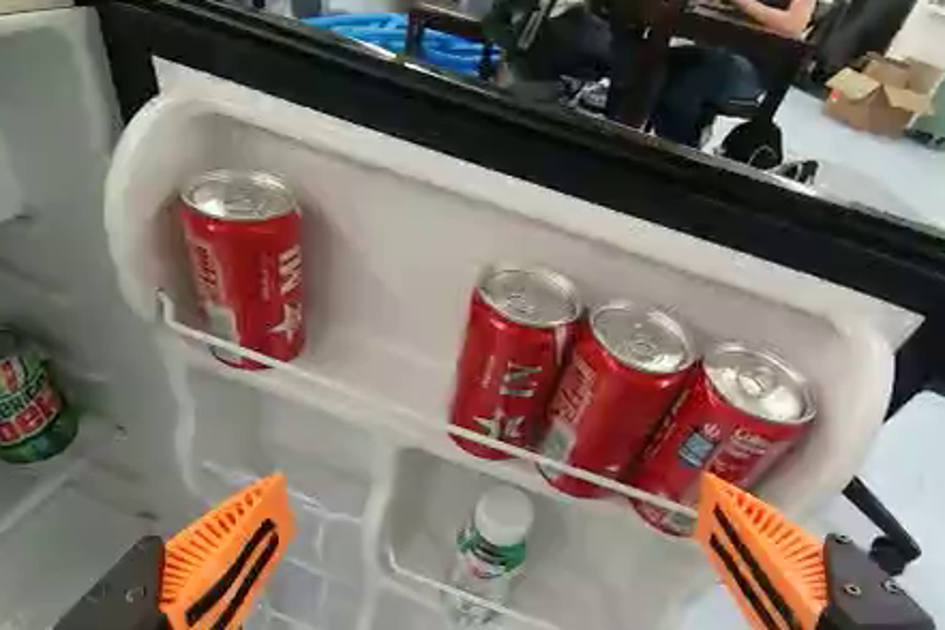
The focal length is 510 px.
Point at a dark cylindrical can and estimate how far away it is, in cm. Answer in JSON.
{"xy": [526, 307], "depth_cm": 25.0}
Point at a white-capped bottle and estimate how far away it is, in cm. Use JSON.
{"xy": [491, 538], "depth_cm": 35.7}
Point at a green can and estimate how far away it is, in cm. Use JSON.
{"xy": [20, 410], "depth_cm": 42.3}
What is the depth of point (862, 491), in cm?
112.4
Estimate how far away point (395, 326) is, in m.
0.329
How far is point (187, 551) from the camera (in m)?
0.134
